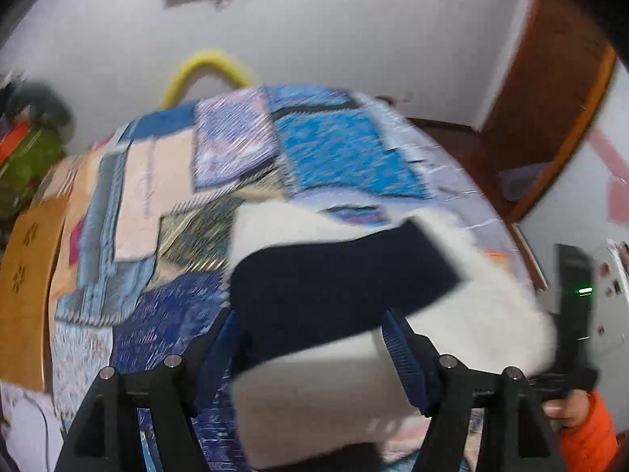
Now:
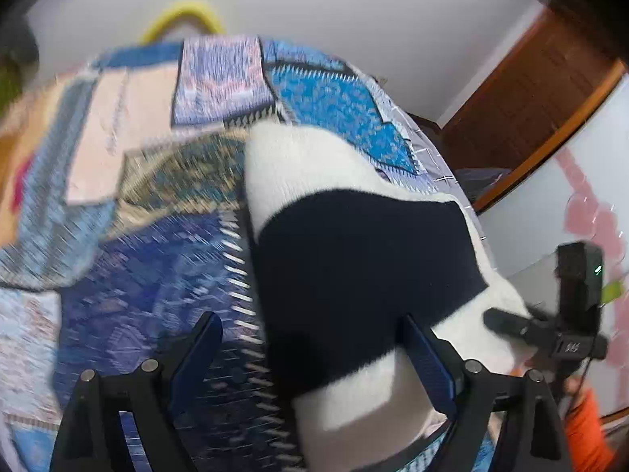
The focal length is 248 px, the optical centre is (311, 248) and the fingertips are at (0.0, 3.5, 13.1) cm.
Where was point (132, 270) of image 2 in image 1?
[162, 314]
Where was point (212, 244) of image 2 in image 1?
[213, 298]
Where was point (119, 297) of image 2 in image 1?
[153, 333]
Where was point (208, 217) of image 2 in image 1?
[214, 274]
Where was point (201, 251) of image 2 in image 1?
[206, 302]
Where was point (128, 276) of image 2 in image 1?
[159, 318]
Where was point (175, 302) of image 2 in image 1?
[189, 338]
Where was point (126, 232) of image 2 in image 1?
[159, 285]
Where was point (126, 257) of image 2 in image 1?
[158, 305]
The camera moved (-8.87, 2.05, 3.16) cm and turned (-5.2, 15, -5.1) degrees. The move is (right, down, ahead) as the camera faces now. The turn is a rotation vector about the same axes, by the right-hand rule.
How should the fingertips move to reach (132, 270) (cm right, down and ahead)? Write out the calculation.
In image 1: (162, 314)
Lens distortion: too large to triangulate
Estimated depth ≈ 15.4 cm
Right of the camera ≈ -13.8 cm
Down from the camera ≈ 1.7 cm
Offset = (right, down, depth) - fingertips = (-13.8, 1.7, 15.4) - (0.0, 3.5, 13.1) = (-13.8, -1.8, 2.3) cm
Would the fingertips close on that exact spot? no
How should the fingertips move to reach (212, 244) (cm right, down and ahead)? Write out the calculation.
In image 1: (213, 298)
Lens distortion: small
Corrected for the turn = (213, 298) rotated by (5.2, -15, 5.1) degrees = (125, 268)
Disparity in x = 125 - 212 = -87 px
Pixels from centre = 125 - 311 = -186 px
Depth = (focal length × move right - pixels from centre × move ahead) / disparity = (248 × (-8.87) - (-186) × 3.16) / (-87) = (-2199.76 - (-587.76)) / (-87) = -1612 / (-87) = 18.5 cm
Right of the camera ≈ -7.8 cm
Down from the camera ≈ -0.4 cm
Offset = (right, down, depth) - fingertips = (-7.8, -0.4, 18.5) - (0.0, 3.5, 13.1) = (-7.8, -3.9, 5.4) cm
Would the fingertips close on that exact spot? no
